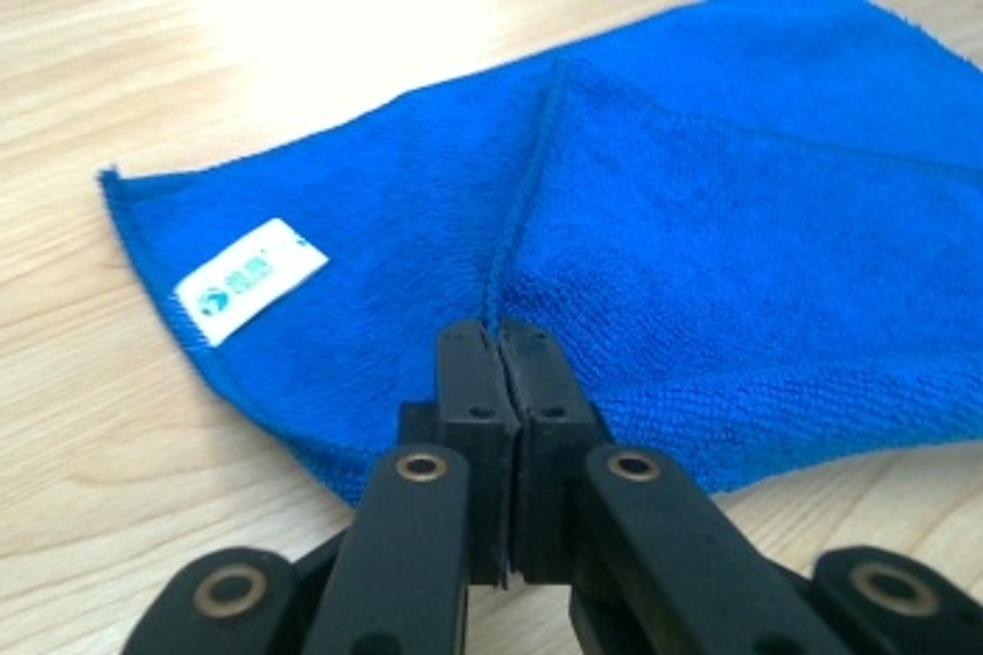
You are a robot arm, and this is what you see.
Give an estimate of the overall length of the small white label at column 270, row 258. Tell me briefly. Approximately 3.4 cm.
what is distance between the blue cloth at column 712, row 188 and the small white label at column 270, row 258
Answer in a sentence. I'd say 13.0 cm.
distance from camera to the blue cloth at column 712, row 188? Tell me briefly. 17.9 cm, roughly.
